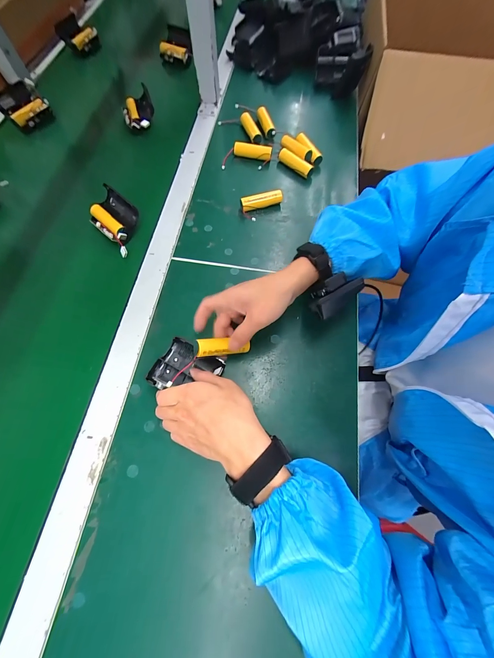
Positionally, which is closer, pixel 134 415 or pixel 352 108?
pixel 134 415

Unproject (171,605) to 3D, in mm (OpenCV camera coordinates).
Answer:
(-76, 279, 263)

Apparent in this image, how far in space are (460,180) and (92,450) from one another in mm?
506

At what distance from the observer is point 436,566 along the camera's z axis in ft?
0.712

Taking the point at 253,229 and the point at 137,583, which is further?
the point at 253,229

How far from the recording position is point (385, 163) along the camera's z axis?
552 mm

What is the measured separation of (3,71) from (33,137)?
0.605 feet

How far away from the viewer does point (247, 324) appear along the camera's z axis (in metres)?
0.302

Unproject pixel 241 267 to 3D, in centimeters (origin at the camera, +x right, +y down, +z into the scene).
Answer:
(-0.9, -9.8, 41.7)

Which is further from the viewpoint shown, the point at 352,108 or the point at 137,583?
the point at 352,108

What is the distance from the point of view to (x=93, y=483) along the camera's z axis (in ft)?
0.981

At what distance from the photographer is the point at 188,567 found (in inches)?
10.77

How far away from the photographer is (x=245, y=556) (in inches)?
10.92

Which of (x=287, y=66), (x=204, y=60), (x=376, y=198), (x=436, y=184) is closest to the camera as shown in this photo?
(x=436, y=184)

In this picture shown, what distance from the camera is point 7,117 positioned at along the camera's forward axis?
1.730 ft

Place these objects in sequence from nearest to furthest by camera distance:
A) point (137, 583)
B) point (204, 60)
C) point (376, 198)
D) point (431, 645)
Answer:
point (431, 645) < point (137, 583) < point (376, 198) < point (204, 60)

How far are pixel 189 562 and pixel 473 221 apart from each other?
44.6 cm

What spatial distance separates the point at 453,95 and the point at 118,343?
0.721 meters

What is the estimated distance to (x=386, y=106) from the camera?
1.596 ft

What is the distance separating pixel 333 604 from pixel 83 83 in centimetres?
116.9

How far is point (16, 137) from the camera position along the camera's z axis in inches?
21.24

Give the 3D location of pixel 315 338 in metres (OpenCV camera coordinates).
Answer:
(0.097, 0.013, 0.371)

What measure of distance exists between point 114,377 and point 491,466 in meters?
0.390
